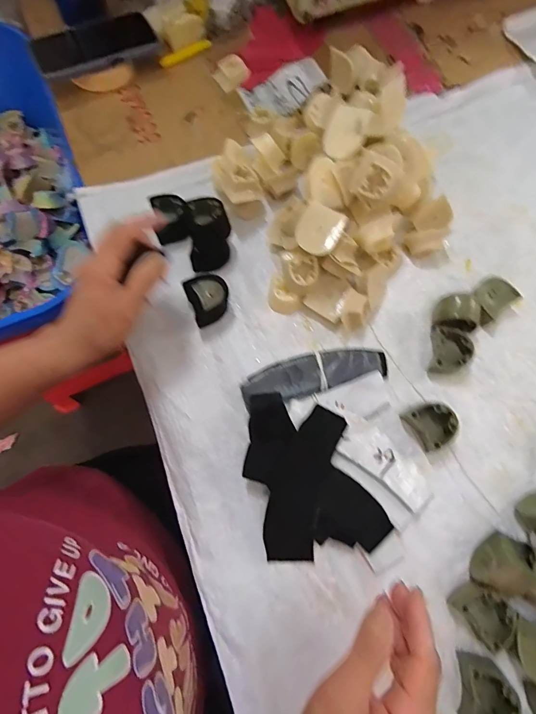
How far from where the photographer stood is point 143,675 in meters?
0.196

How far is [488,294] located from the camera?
1.307 feet

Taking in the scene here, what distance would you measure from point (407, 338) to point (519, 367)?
12.1 centimetres

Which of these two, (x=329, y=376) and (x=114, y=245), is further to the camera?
(x=329, y=376)

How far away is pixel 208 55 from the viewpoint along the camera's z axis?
53.5cm

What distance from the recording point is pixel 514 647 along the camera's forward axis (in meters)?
0.307

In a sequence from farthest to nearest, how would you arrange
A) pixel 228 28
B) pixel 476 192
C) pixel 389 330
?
pixel 228 28
pixel 476 192
pixel 389 330

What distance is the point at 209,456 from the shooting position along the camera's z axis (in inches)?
14.81

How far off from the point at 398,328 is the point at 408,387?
68 millimetres

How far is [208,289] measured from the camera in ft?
1.313

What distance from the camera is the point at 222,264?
44.5 cm

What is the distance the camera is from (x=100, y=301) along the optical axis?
0.308 m

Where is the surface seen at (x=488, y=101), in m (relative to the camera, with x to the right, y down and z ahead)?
(0.301, -0.349, 0.506)

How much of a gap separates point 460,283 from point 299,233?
0.201m

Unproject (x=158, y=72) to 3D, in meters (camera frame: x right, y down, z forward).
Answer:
(-0.157, -0.406, 0.530)

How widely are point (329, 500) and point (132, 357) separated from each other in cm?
24.8

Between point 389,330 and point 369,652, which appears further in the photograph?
point 389,330

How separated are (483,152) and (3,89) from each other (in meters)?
0.852

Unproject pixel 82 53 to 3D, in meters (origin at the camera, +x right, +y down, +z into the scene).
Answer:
(-0.247, -0.405, 0.494)

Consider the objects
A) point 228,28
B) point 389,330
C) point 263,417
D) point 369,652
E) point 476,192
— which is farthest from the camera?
point 228,28

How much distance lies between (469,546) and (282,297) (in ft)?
1.018

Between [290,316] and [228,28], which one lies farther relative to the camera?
[228,28]

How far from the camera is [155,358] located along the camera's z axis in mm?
405
